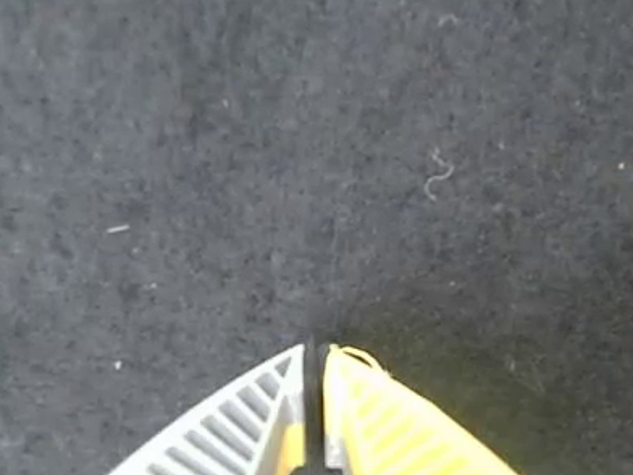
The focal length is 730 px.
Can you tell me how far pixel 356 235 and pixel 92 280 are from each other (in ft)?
0.146

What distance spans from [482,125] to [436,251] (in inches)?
0.84

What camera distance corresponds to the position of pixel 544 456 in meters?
0.127

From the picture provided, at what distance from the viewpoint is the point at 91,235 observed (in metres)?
0.122

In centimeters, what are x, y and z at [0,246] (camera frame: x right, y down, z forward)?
(-5.2, 0.2, 12.4)

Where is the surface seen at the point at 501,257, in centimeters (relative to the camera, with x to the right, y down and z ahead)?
(3.0, 0.3, 11.8)

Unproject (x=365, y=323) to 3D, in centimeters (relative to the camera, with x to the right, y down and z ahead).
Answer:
(0.8, 1.5, 12.3)

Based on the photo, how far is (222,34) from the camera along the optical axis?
0.112m

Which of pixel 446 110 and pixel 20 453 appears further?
pixel 20 453

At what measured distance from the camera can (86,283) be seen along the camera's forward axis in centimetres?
12.4

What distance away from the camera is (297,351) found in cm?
12.2

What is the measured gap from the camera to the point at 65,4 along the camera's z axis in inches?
4.45

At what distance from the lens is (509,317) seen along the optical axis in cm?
12.1

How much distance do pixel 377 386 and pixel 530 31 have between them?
5.8cm

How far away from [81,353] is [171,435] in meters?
0.035

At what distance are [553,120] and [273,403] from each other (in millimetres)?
60

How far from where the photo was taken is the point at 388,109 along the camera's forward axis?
113 mm

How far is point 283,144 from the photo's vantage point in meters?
0.116

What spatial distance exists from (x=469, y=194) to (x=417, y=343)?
0.088ft
